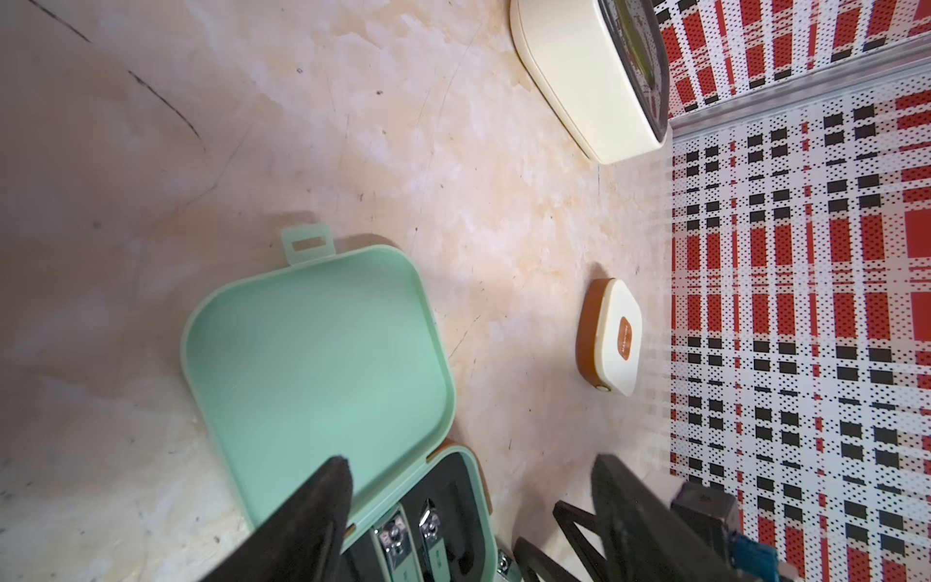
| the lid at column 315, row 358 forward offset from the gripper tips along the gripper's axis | 0.054m |
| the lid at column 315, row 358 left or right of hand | Left |
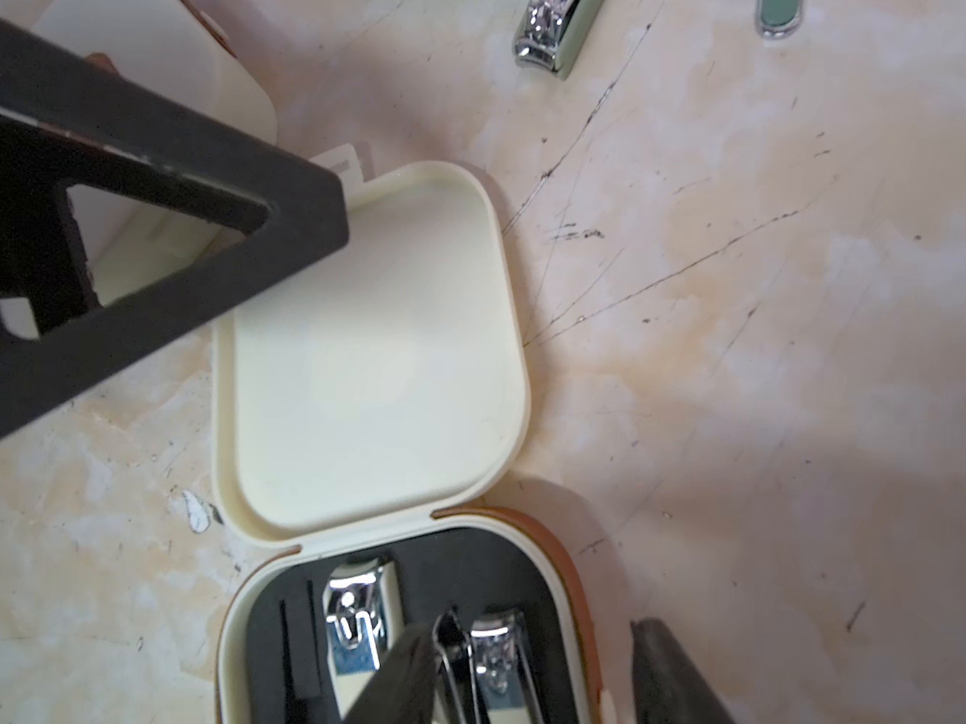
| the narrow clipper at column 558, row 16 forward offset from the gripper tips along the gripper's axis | 0.133m |
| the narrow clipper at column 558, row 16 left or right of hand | Right |
